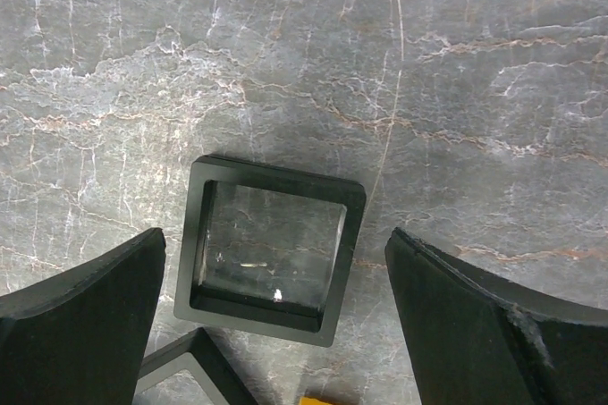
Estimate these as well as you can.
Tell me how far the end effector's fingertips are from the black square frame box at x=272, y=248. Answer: 1.1 inches
